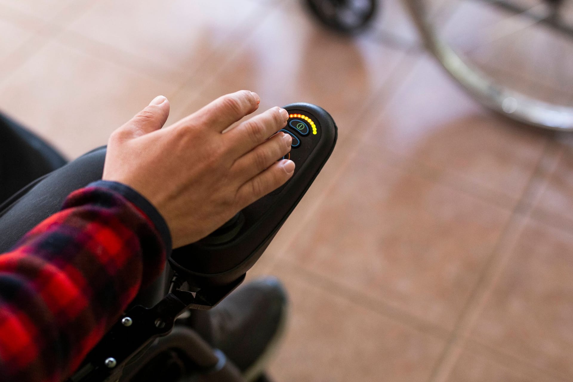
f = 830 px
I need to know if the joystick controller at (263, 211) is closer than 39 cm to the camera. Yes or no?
no

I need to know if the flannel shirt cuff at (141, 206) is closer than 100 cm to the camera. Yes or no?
yes

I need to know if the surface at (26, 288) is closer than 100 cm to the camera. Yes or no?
yes

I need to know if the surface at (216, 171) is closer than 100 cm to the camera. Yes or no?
yes

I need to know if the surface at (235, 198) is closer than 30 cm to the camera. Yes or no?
no

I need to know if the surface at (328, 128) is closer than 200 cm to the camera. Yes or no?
yes

